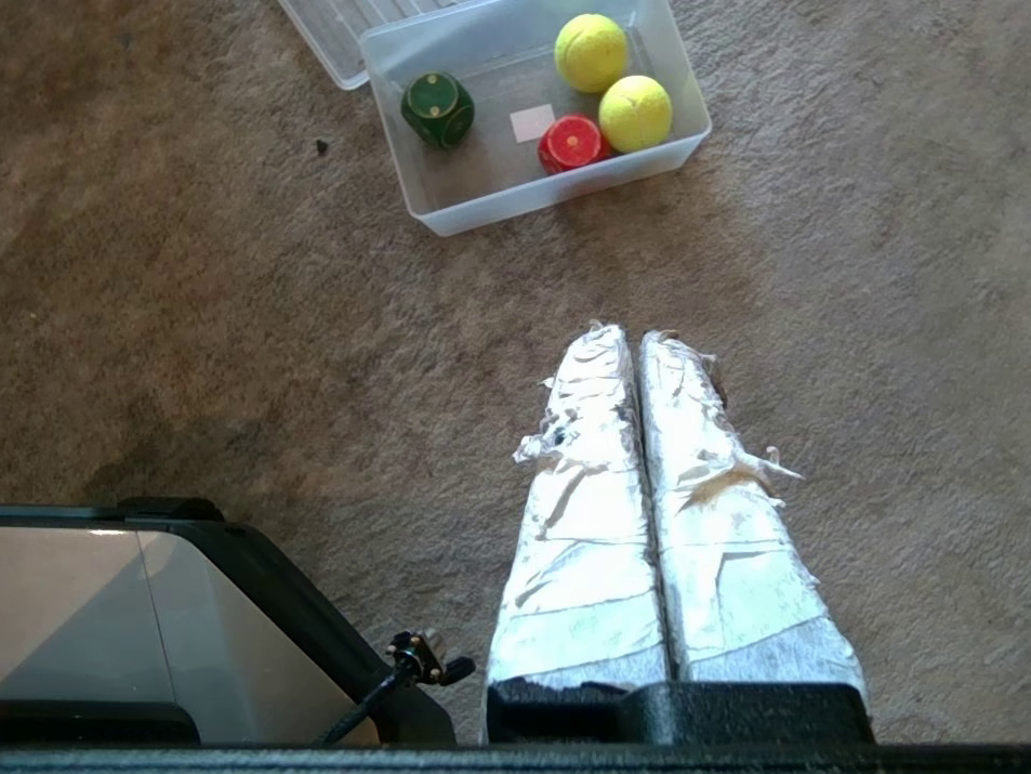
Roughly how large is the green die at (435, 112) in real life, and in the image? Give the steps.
True span ≈ 5.9 cm
Edges: (414, 132), (463, 88)
Span in the image = √((463 − 414)² + (132 − 88)²) = 66 px
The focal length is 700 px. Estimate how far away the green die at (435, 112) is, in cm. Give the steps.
Depth = focal length × true span ÷ span in the image = 700 × 5.9 ÷ 66 = 62.6 cm
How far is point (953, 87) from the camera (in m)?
0.673
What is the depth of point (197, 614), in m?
0.370
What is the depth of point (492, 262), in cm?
64.6
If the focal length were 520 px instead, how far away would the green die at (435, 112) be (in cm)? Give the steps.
Depth = focal length × true span ÷ span in the image = 520 × 5.9 ÷ 66 = 46.5 cm
